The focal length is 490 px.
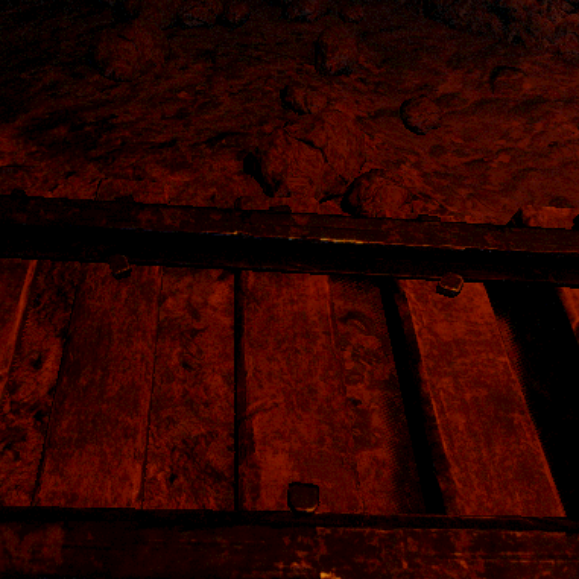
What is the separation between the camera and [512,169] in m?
2.04

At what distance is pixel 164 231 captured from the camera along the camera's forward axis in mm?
1121

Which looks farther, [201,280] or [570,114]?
[570,114]

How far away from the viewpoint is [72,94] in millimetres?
1660

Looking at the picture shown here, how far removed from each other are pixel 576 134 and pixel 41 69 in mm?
2151

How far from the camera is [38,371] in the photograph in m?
0.99

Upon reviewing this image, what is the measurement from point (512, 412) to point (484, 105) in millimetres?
1595

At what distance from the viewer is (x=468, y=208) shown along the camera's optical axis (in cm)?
180

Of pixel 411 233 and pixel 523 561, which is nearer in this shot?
pixel 523 561

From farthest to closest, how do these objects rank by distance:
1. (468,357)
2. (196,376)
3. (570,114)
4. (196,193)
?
(570,114)
(196,193)
(468,357)
(196,376)

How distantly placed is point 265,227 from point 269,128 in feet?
2.22

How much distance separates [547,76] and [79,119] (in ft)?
6.72

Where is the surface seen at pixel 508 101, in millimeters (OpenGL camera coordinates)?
(920, 809, -2277)

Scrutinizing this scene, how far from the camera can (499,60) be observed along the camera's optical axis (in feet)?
8.02

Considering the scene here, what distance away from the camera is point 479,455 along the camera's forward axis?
106cm

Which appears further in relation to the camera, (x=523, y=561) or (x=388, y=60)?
(x=388, y=60)

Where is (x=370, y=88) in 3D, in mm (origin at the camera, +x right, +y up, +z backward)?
(334, 879, -2234)

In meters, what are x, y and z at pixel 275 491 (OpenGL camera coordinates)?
(-0.03, -0.39, -0.92)

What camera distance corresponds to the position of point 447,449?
1.05 metres

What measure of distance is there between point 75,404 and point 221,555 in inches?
16.4

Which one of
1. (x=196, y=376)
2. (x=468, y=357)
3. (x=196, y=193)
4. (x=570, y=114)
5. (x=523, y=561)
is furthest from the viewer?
(x=570, y=114)

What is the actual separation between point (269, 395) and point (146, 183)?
2.29ft

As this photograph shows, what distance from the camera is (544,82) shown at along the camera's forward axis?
7.71 ft
